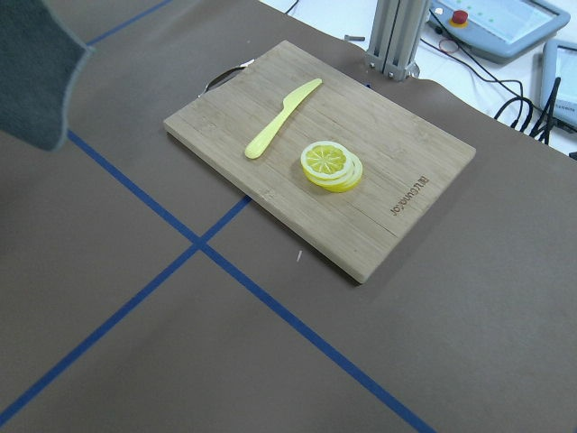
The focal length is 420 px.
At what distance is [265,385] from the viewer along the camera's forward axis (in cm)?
38.3

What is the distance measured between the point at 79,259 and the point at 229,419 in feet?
0.769

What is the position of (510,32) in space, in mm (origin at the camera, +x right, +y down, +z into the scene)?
(431, -357, 809)

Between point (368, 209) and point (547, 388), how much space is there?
0.789 ft

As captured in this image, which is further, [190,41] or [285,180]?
[190,41]

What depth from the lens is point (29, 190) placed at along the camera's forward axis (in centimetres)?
50.2

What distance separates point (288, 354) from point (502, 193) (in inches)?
12.67

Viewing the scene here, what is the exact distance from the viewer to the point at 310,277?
17.43 inches

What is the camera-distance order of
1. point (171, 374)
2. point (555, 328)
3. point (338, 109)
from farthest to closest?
point (338, 109) → point (555, 328) → point (171, 374)

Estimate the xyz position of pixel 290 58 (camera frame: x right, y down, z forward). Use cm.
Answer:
(0.2, -23.3, 61.9)

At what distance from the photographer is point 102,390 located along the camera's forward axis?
380 millimetres

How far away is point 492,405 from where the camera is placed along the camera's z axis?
0.375m

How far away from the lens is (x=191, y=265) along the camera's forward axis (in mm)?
449

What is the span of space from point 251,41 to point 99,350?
0.500 m

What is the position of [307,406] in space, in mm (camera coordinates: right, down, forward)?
(16, 172, 374)

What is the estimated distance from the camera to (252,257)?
1.494ft

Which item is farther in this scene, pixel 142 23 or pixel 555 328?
pixel 142 23

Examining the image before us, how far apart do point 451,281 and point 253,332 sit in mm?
213

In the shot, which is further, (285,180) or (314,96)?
(314,96)

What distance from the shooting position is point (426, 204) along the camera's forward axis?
1.567 ft

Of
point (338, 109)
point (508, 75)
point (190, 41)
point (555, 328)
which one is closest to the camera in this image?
point (555, 328)

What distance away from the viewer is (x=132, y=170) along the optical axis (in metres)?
0.519

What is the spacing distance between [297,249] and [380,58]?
32.5 cm
